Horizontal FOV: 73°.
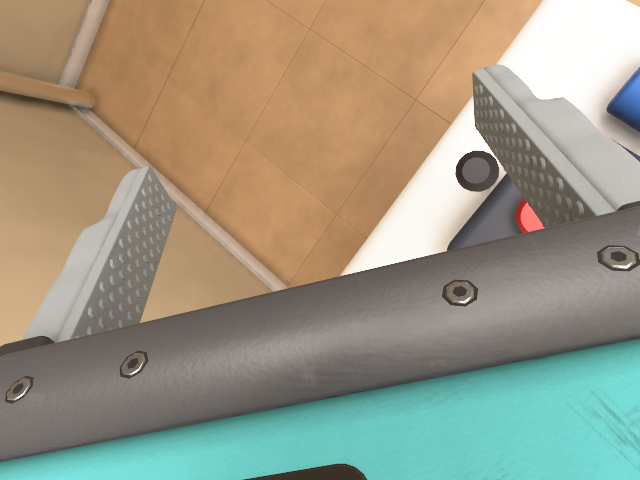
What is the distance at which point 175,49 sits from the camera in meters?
1.693

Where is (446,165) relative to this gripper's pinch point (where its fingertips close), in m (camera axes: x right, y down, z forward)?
(0.153, -0.056, 0.362)

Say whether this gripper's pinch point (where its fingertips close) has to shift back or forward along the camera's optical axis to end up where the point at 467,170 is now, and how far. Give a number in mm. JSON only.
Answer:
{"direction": "forward", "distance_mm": 116}

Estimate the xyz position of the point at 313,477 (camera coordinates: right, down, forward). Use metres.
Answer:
(-0.001, 0.025, 0.046)

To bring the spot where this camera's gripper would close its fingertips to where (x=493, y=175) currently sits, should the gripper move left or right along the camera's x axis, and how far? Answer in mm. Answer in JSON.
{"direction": "right", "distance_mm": 110}

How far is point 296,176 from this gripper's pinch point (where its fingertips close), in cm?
140.7

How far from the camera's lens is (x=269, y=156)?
1575 mm

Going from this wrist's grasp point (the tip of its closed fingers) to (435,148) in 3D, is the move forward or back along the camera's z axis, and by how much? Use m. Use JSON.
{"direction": "forward", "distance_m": 0.376}

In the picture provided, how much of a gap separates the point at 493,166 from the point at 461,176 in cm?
1.9

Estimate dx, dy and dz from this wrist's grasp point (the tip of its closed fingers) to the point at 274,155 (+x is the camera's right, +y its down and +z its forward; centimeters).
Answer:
(-16.2, -27.5, 141.8)

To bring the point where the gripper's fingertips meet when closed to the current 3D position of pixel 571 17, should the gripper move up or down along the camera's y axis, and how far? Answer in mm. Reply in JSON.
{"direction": "up", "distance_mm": 198}

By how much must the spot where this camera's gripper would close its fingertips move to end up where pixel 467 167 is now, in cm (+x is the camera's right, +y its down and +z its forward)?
(9.4, -1.2, 11.6)

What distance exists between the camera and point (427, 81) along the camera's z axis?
133.0 cm

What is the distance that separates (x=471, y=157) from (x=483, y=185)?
0.019 meters

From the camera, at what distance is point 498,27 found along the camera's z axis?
1.238 meters

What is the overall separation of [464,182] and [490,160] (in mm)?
20

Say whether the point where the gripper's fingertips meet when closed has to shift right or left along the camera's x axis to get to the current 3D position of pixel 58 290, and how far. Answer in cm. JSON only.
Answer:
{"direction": "left", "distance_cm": 6.3}

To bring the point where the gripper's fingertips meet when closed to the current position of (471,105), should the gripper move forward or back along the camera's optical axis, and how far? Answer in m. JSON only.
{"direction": "forward", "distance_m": 0.350}

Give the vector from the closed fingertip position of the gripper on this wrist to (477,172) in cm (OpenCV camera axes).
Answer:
(10.0, -0.9, 11.4)

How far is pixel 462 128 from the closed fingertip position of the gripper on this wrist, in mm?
403
